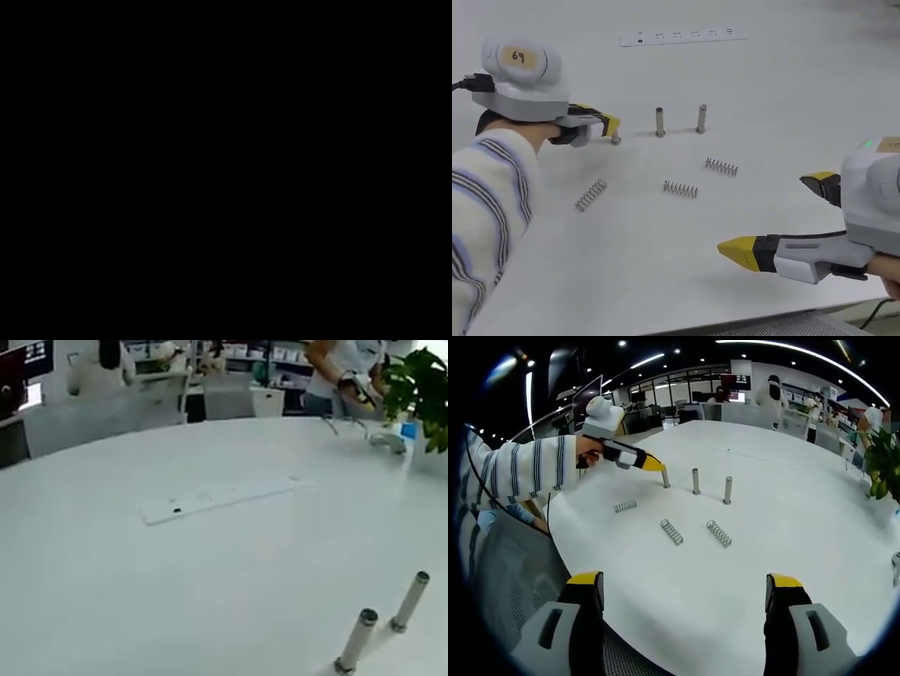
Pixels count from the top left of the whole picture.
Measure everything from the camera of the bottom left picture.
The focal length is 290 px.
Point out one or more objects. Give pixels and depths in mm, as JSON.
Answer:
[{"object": "potted plant", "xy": [445, 401], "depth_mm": 503}]

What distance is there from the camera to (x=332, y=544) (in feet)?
1.049

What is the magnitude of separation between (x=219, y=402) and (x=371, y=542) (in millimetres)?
2177

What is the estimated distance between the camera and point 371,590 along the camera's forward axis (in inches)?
9.76

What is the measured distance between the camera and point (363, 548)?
312 millimetres

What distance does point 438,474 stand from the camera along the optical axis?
609 mm

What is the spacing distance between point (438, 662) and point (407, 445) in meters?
0.963

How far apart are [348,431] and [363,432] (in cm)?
7.6

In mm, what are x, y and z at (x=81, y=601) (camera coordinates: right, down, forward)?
(-140, 80, 248)

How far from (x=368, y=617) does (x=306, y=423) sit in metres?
1.032

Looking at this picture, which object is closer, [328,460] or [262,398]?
[328,460]

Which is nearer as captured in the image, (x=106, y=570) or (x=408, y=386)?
(x=106, y=570)

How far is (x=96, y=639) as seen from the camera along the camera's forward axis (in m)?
0.207

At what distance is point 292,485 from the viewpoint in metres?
0.478

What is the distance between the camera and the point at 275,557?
299 mm

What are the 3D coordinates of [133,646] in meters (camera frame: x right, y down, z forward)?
(-0.075, 0.103, 0.202)

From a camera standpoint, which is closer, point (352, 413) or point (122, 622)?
point (122, 622)

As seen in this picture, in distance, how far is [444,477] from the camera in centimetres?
61.3
